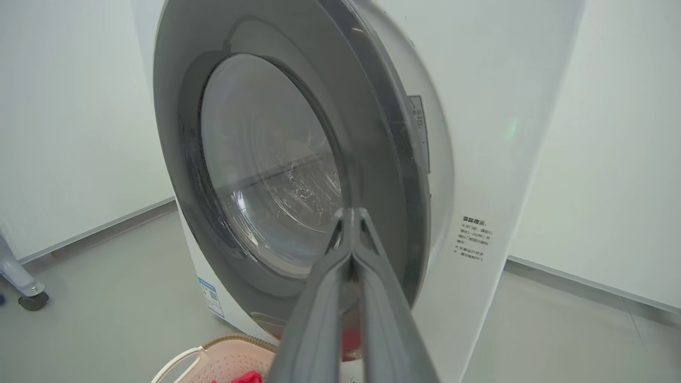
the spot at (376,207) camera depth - 17.3 cm
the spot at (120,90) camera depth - 80.3 cm
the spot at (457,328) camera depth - 29.7 cm
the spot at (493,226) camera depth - 23.7 cm
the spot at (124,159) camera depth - 87.6 cm
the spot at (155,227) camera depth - 101.8 cm
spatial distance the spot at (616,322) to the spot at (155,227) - 154.0 cm
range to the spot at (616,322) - 67.0 cm
